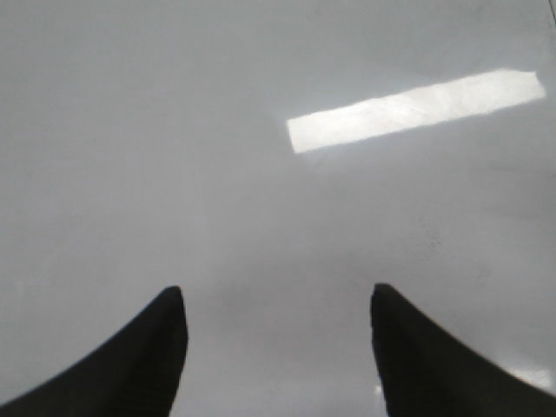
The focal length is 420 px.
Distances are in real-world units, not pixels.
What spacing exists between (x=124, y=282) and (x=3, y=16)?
24.1cm

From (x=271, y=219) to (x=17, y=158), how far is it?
0.650 ft

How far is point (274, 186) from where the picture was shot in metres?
0.25

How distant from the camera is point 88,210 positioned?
0.938 feet

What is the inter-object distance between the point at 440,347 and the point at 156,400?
0.06m

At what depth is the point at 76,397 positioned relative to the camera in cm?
6.6

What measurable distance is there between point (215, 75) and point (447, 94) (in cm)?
14.3

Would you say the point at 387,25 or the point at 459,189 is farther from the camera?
the point at 387,25

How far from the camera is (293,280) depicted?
9.48 inches

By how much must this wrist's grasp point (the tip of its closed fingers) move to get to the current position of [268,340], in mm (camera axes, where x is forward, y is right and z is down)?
(121, -8, 47)

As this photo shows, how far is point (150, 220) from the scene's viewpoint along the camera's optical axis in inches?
10.69

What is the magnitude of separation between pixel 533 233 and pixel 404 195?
64mm

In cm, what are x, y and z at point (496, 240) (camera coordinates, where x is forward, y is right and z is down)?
(21.8, 10.9, 2.1)

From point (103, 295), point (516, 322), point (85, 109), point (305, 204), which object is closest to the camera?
point (516, 322)

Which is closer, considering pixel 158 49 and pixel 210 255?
pixel 210 255

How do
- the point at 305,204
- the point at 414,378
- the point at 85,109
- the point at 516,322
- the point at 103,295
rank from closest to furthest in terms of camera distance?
1. the point at 414,378
2. the point at 516,322
3. the point at 305,204
4. the point at 103,295
5. the point at 85,109

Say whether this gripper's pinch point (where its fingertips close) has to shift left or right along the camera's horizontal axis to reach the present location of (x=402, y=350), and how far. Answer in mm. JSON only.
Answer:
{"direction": "right", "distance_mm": 25}

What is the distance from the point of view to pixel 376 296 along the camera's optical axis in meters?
0.11

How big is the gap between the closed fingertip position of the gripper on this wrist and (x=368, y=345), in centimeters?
12.5

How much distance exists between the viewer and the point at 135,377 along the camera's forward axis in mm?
78

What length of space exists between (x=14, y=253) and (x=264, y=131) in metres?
0.20

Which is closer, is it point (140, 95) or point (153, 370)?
point (153, 370)

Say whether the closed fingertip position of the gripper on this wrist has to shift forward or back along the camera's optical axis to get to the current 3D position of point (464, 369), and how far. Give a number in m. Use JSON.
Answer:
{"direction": "back", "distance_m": 0.043}

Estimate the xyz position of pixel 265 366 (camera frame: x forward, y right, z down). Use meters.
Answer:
(0.237, -0.009, 0.092)

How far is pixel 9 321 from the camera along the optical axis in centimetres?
28.8

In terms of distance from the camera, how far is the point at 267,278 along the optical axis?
0.24 meters

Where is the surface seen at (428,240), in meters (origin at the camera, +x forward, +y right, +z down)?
(0.226, 0.078, 0.022)
